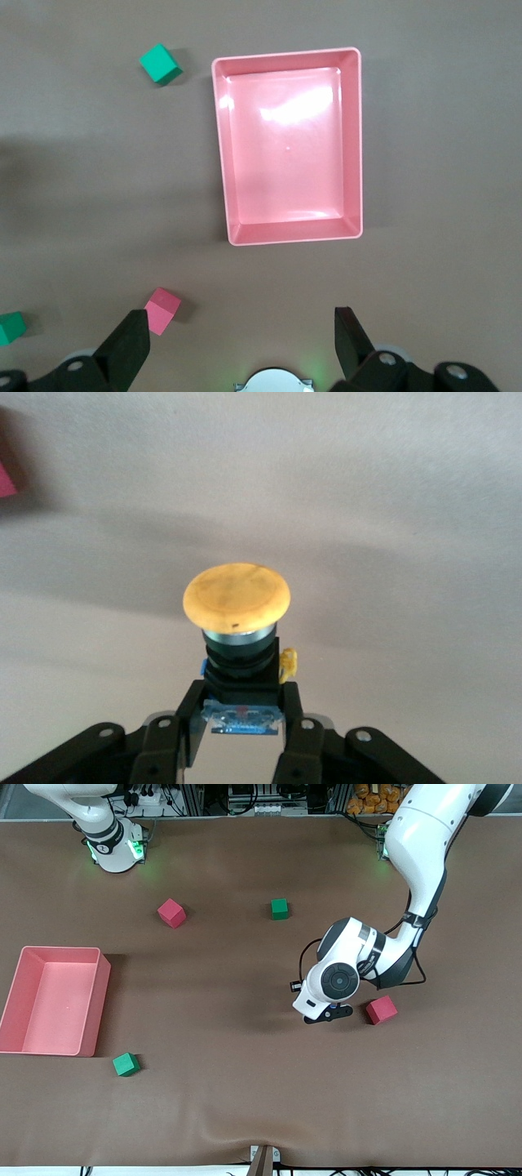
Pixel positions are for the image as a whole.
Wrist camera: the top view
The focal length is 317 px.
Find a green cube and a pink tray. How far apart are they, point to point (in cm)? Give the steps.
Green cube: pixel (161, 64), depth ~ 55.5 cm
Pink tray: pixel (288, 145), depth ~ 62.9 cm
Gap in the image plane ~ 26.5 cm
Depth gap = 62.9 - 55.5 = 7.4 cm
Total distance = sqrt(gap in the image plane**2 + depth gap**2) = sqrt(26.5**2 + 7.4**2) = 27.5 cm
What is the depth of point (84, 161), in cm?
64.3
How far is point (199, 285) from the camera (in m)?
0.699
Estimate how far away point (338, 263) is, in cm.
68.1
